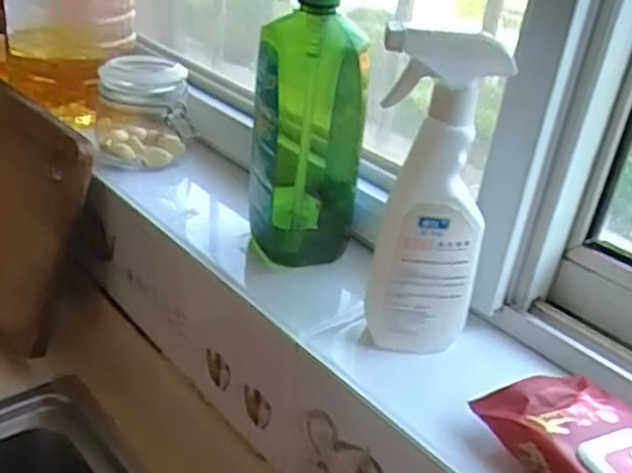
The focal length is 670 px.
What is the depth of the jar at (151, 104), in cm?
76.2
